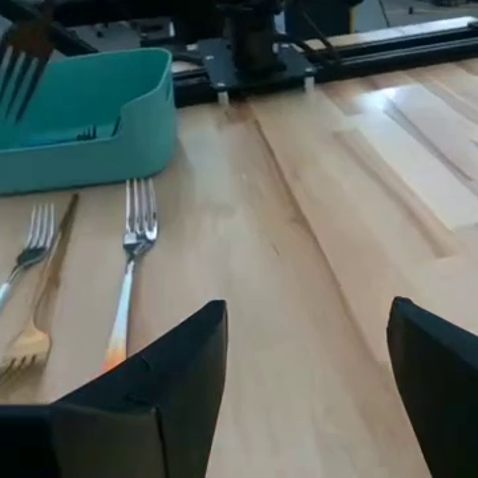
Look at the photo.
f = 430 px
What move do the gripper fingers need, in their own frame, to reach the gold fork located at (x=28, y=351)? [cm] 15.7 cm to the left / 9.6 cm down / 12.1 cm forward
